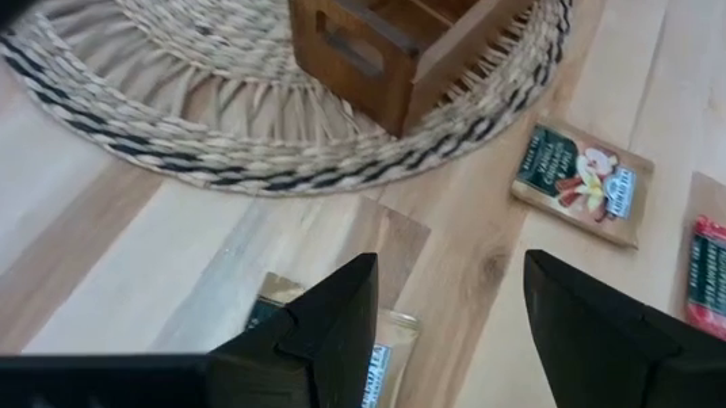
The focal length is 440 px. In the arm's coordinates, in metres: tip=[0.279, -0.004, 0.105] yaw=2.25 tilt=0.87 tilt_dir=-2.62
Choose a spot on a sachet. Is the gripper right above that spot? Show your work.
Sachet: at (383, 354)
Going straight down, the gripper lands at: (393, 349)
Gap right in the image ≈ -0.005 m
Gap up in the image ≈ -0.003 m
Image right, in the arm's axes = (cos(yaw), sin(yaw)) = (cos(2.25), sin(2.25)) = (-0.628, 0.778)
Image up, in the arm's axes = (-sin(yaw), cos(yaw)) = (-0.778, -0.628)
Move = gap right · image right + gap up · image up = -0.005 · (-0.628, 0.778) + (-0.003) · (-0.778, -0.628) = (0.005, -0.002) m
Target = tip + move = (0.279, -0.004) + (0.005, -0.002) = (0.284, -0.006) m
Distance to move = √(0.005² + (-0.002)²) = 0.005 m
Lined up (within 0.02 m)? 0.005 < 0.02, so yes
